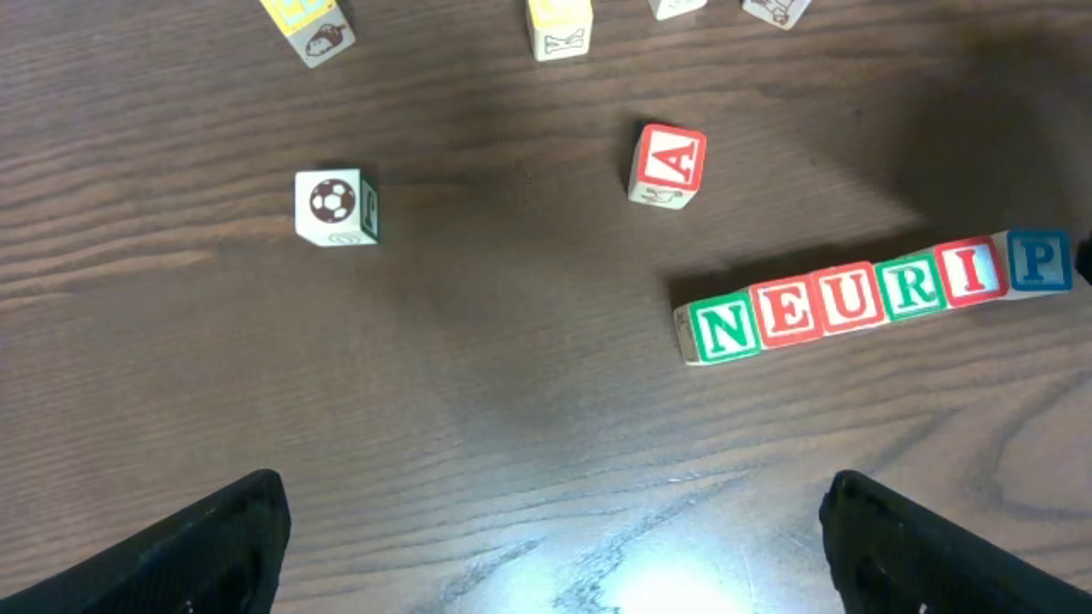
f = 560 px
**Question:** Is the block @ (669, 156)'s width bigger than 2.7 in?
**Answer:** no

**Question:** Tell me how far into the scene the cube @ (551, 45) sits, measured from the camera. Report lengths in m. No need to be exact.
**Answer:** 0.28 m or so.

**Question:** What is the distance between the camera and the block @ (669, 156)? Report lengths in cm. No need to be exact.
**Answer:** It's 26 cm away.

